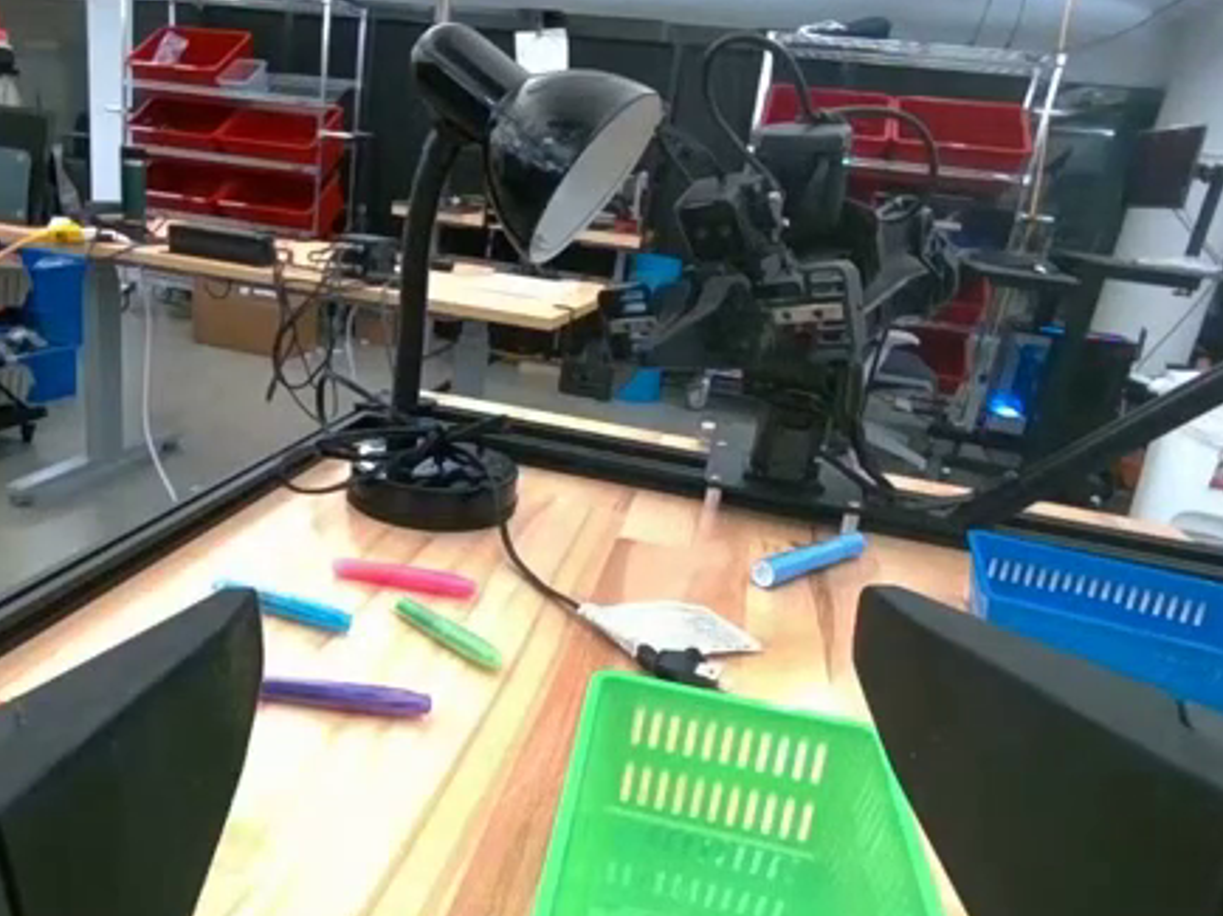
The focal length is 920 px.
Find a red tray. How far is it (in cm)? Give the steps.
Position in the image: (218, 46)
Edges: (134, 51), (238, 58)
Apparent size = sqrt((238 - 134)**2 + (58 - 51)**2) = 104 px
Physical size ~ 58.9 cm
Distance = focal length * physical size / apparent size = 920 * 58.9 / 104 = 521.0 cm
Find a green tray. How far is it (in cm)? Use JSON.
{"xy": [734, 863], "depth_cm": 35.3}
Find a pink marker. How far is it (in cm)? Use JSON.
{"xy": [432, 582], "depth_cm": 54.5}
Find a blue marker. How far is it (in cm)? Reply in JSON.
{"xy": [790, 565], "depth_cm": 61.5}
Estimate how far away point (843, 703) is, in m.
0.477
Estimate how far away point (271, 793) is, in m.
0.362
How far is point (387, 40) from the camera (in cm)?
486.9
